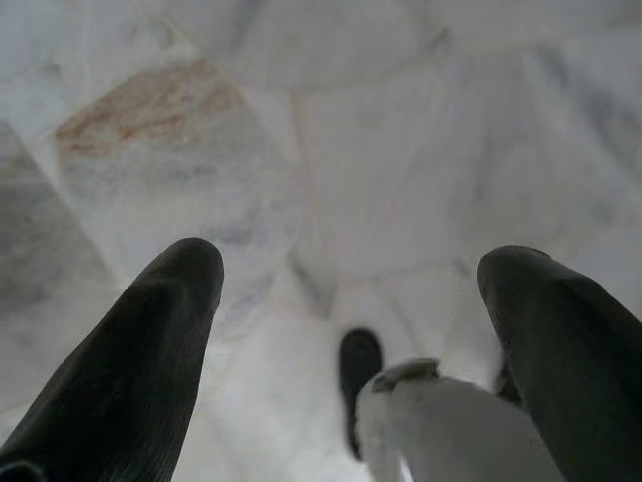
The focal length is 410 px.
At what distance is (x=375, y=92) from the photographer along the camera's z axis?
651 mm

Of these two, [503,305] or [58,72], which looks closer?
[503,305]

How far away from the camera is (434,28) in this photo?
2.185ft

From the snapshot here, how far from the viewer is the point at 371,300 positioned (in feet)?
2.08

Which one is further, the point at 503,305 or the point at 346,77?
the point at 346,77

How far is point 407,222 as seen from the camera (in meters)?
0.64

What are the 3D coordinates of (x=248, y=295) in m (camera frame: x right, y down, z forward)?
(-0.116, 0.085, 0.628)

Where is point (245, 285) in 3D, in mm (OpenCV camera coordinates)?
(-121, 69, 628)

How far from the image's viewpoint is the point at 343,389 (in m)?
0.62

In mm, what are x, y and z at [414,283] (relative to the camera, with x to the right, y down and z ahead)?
(142, 67, 639)

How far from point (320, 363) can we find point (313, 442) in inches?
4.74

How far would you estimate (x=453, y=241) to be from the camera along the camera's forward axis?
2.118 feet

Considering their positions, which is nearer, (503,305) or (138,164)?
(503,305)

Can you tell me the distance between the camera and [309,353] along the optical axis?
62.6 cm

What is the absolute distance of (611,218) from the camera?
666 millimetres

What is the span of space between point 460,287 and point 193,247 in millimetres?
601

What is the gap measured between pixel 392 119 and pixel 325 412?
0.47 m

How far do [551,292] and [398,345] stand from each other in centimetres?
58.3

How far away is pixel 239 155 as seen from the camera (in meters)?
0.64

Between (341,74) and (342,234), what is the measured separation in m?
0.26

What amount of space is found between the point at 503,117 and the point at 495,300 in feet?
2.15
